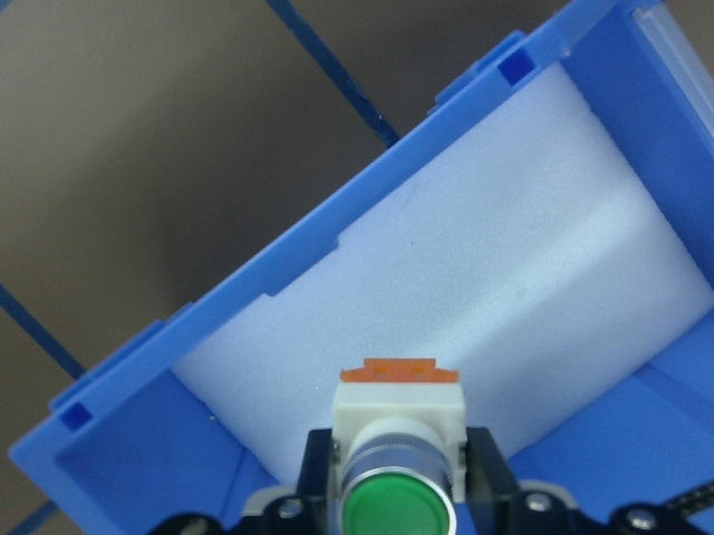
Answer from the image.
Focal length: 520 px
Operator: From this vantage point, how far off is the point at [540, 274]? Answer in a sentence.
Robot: In this image, the depth of the point at [540, 274] is roughly 29.2 centimeters.
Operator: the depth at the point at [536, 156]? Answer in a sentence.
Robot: Looking through the camera, the point at [536, 156] is about 28.2 centimeters away.
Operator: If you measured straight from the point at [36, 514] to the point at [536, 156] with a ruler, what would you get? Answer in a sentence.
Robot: The straight-line distance between the point at [36, 514] and the point at [536, 156] is 38.5 centimeters.
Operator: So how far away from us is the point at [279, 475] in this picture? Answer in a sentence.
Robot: Relative to the camera, the point at [279, 475] sits at a depth of 30.7 centimeters.
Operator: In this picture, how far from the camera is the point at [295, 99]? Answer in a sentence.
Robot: Seen from the camera, the point at [295, 99] lies at a depth of 29.6 centimeters.
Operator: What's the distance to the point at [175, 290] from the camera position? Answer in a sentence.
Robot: From where the picture was taken, the point at [175, 290] is about 31.3 centimeters away.
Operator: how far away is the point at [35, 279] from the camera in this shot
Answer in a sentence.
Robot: Along the camera's viewing axis, the point at [35, 279] is 30.9 centimeters out.
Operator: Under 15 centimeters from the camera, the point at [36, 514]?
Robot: No.
